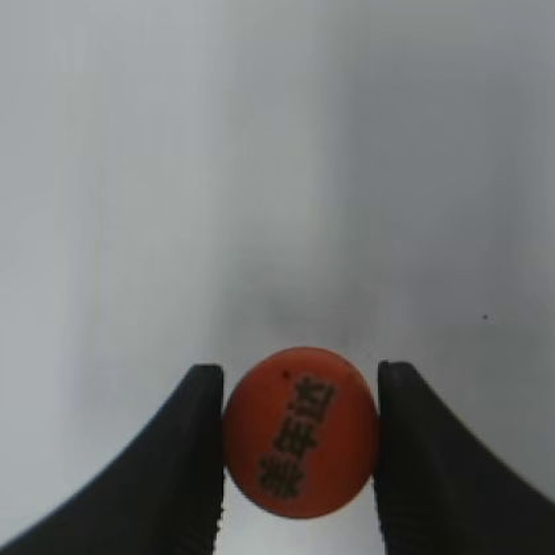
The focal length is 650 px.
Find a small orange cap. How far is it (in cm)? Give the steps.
Location: (301, 431)
Edge pixels: (301, 346), (301, 518)
Span in the image = 518 - 346 = 172 px
Actual span ≈ 2.9 cm
Depth = focal length * actual span / span in the image = 650 * 2.9 / 172 = 11.0 cm
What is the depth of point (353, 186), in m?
0.149
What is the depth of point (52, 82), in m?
0.154
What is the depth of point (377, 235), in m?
0.148
